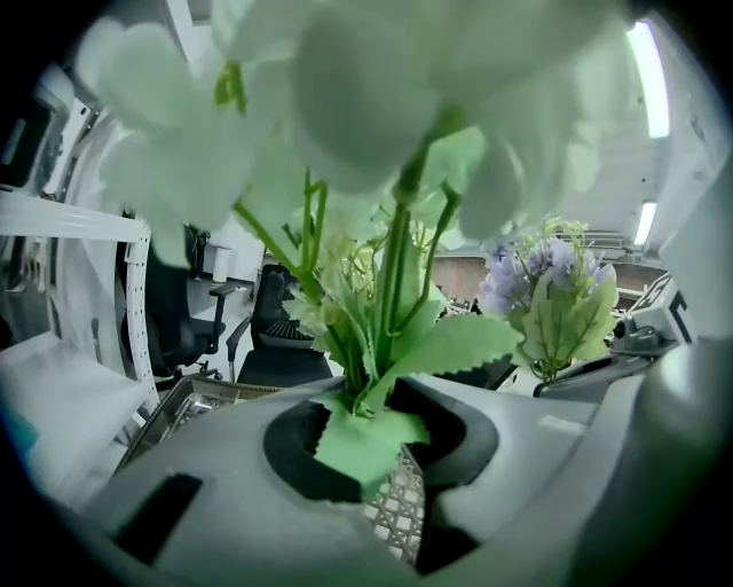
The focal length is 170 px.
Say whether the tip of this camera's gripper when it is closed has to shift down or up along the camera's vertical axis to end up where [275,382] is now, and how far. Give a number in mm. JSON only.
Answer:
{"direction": "down", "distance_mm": 366}

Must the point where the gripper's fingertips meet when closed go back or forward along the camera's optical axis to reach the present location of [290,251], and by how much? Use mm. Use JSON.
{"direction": "back", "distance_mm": 22}

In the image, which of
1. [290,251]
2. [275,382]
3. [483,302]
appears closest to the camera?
[290,251]

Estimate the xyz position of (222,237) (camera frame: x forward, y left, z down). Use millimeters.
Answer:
(2726, 2925, -1084)

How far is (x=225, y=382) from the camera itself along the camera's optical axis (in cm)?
36.5

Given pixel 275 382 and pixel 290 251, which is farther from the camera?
pixel 275 382

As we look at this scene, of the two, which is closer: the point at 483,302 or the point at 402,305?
the point at 402,305

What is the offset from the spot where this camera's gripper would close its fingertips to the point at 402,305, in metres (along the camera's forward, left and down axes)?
(-0.016, -0.010, -0.046)

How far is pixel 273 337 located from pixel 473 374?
1.145 meters

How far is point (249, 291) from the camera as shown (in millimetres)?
3131

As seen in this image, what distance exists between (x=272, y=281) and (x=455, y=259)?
202.65 inches

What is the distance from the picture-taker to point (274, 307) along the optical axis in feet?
3.080

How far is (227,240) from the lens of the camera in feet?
9.142

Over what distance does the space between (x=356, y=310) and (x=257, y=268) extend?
3.896 metres

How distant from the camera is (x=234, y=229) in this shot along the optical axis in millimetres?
2833

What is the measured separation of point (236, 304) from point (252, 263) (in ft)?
3.093

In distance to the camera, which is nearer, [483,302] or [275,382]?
[483,302]

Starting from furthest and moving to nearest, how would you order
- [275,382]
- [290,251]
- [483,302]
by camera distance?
[275,382], [483,302], [290,251]

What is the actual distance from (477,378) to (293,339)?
41.61 inches

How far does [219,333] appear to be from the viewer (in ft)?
2.603

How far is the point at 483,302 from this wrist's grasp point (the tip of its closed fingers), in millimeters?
121

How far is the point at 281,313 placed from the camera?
95.6 centimetres

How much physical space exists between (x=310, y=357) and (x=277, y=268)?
587 mm

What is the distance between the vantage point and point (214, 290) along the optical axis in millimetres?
751

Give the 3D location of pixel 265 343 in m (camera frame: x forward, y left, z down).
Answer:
(0.915, 0.627, 0.303)

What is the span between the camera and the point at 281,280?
3.238 feet

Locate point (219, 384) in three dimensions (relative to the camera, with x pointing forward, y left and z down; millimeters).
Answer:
(347, 411, 251)
